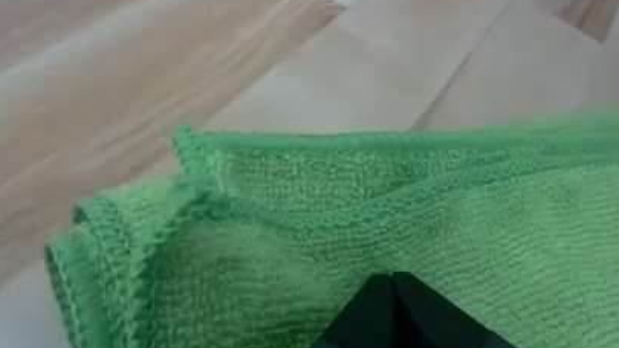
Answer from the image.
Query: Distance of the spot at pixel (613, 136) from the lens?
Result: Roughly 166 millimetres
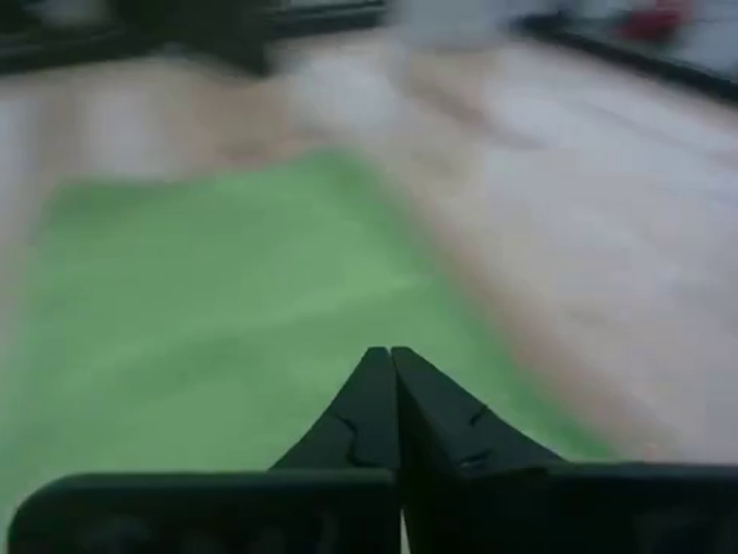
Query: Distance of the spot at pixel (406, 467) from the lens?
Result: Roughly 85 millimetres
